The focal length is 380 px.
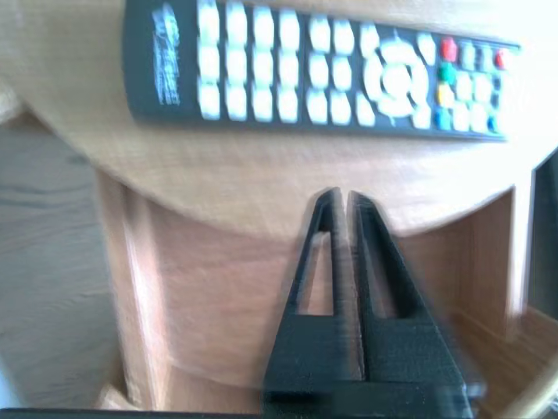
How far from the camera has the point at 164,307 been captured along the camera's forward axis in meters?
0.291

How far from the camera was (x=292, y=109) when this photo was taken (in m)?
0.167

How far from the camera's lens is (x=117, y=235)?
0.232 m

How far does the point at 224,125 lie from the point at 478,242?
9.31 inches

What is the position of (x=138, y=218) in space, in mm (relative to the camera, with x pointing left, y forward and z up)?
(89, 251, -6)

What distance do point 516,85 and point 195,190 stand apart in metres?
0.187

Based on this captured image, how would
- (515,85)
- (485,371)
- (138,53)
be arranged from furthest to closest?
1. (485,371)
2. (515,85)
3. (138,53)

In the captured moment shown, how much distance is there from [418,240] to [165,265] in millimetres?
208

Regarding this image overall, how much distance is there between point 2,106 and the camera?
0.535ft

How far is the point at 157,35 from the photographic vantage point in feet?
0.502

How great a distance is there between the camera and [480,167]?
0.688ft

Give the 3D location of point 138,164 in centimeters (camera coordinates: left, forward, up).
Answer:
(6.2, 17.5, 2.0)

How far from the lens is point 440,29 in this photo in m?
0.188

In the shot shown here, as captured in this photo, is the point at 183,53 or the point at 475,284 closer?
the point at 183,53

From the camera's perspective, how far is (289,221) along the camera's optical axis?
19.3 centimetres

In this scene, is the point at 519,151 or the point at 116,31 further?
the point at 519,151

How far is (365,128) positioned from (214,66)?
7.2 centimetres

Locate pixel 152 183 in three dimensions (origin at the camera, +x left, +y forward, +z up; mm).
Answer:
(57, 178, 12)

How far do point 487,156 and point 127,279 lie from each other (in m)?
0.228

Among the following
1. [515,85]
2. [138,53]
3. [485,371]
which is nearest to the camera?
[138,53]

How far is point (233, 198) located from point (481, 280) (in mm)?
229

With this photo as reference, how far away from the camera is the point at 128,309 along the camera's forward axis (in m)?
0.246

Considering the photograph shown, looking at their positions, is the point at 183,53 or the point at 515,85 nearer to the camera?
the point at 183,53
